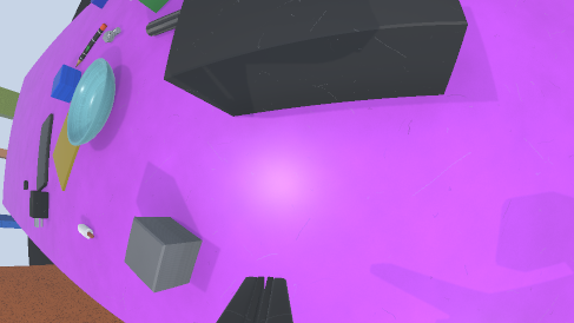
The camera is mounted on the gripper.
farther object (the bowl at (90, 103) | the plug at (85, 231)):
bowl
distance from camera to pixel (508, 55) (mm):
118
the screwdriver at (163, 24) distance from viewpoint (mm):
229
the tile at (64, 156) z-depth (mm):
305
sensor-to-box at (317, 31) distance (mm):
93
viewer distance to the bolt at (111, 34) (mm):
292
